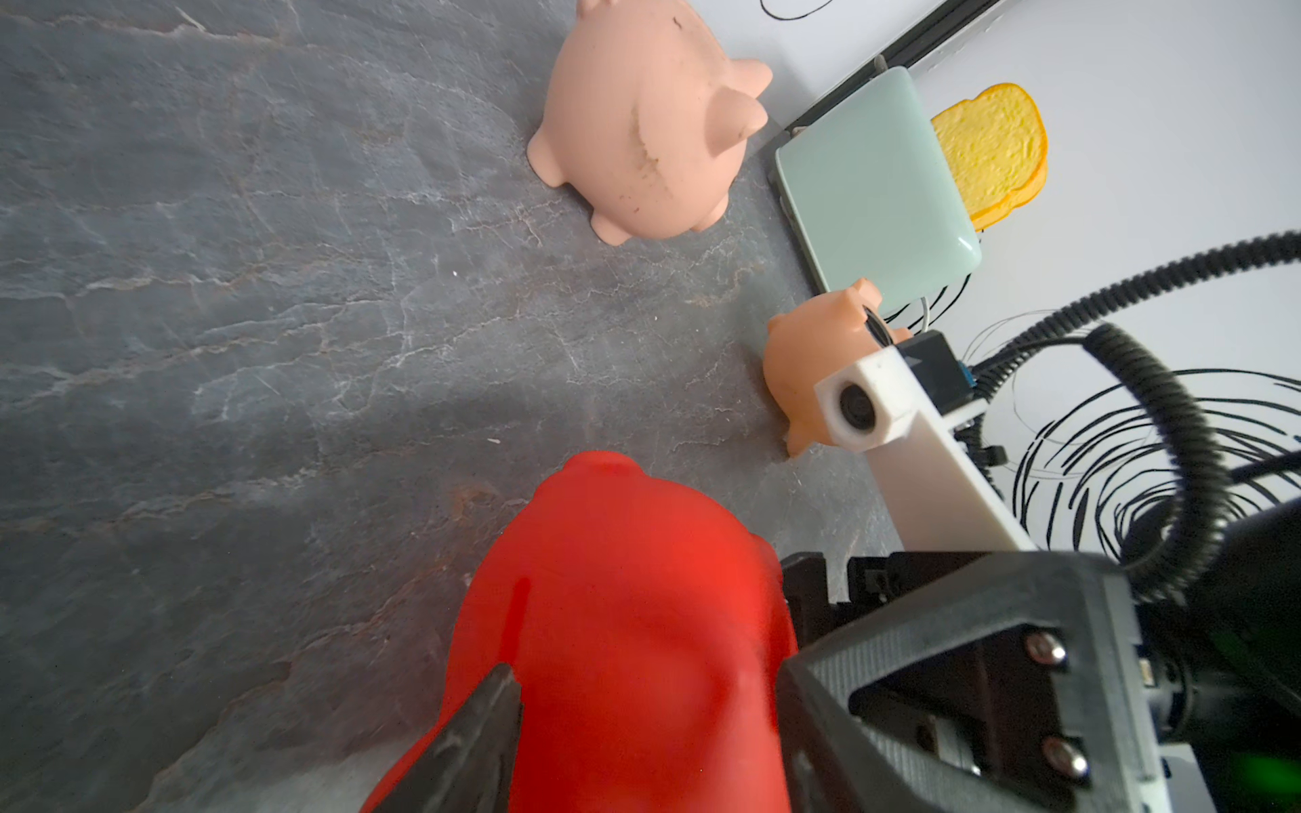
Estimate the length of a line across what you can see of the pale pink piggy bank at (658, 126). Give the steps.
True span ≈ 10.6 cm
Edge pixels: (549, 86), (743, 157)
Span in the image = √((743 - 549)² + (157 - 86)²) = 207 px
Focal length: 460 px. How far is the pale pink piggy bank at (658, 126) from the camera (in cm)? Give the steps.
Distance = focal length · true span / span in the image = 460 · 10.6 / 207 = 23.6 cm
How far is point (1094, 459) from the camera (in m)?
0.556
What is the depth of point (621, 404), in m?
0.255
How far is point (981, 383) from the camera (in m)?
0.197
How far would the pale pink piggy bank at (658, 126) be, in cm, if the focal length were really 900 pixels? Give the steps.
Distance = focal length · true span / span in the image = 900 · 10.6 / 207 = 46.1 cm
